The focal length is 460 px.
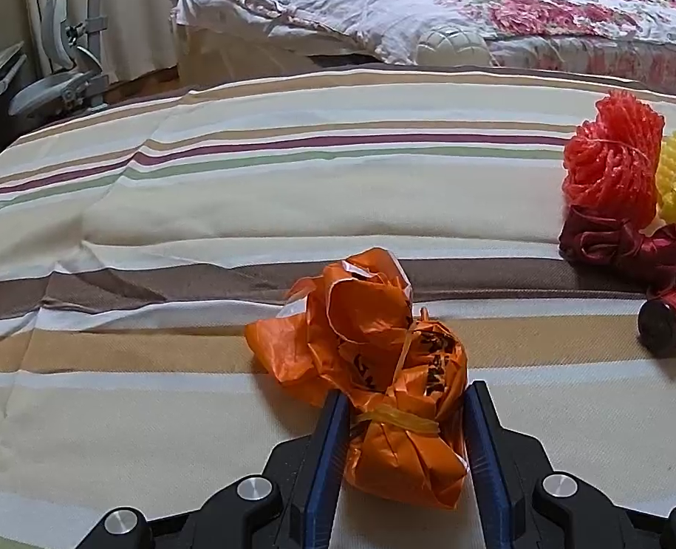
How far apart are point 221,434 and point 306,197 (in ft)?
0.442

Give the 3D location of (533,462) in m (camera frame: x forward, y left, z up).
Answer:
(0.077, -0.037, -0.037)

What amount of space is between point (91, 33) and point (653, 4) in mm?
2296

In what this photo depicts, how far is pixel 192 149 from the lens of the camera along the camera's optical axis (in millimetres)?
296

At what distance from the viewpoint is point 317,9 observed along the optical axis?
685 millimetres

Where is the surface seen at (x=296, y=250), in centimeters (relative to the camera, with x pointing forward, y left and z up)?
(20.8, 1.9, 1.1)

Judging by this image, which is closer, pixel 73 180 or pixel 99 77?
pixel 73 180

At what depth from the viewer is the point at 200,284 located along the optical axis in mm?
196

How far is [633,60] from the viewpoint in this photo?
2.314ft

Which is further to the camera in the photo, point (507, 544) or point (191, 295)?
point (191, 295)

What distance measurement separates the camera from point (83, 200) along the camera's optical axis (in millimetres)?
264

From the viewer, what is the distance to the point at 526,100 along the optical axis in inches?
12.61

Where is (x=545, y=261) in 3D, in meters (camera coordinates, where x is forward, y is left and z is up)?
(0.189, -0.093, 0.007)

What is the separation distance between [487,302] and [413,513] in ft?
0.297

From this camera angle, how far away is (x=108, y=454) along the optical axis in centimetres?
13.9

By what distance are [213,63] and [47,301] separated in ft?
5.333

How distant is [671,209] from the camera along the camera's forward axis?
0.182 m

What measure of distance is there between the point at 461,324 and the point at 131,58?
9.324 feet

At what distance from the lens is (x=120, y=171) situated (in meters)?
0.288

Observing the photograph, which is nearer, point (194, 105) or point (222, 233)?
point (222, 233)

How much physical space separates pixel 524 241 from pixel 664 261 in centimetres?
6.7

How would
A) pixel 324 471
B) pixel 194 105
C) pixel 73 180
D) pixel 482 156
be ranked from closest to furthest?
pixel 324 471, pixel 482 156, pixel 73 180, pixel 194 105

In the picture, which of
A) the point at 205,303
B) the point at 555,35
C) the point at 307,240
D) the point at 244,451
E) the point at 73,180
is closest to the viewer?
the point at 244,451
